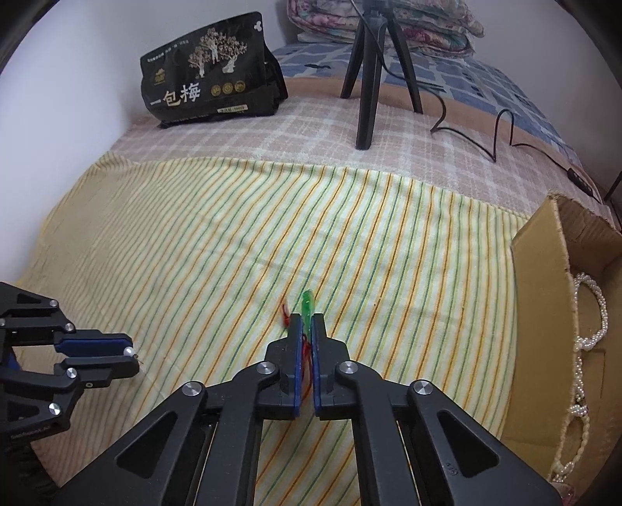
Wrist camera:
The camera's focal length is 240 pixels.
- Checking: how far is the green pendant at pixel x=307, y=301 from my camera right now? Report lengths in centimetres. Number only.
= 13.7
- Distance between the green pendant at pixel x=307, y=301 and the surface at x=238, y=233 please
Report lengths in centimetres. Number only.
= 7.7
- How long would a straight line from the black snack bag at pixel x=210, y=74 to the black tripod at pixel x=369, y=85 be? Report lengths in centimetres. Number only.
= 21.6
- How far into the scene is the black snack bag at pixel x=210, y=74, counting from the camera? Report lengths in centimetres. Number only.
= 23.6
